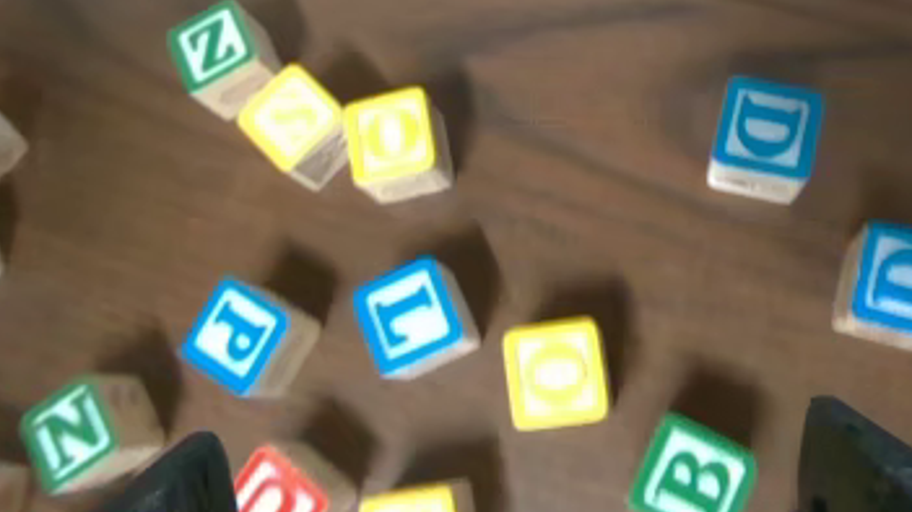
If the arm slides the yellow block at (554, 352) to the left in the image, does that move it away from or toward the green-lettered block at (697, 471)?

Away from

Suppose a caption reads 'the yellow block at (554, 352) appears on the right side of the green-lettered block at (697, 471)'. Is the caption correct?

No

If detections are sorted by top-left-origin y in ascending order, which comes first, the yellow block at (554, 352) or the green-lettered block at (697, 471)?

The yellow block

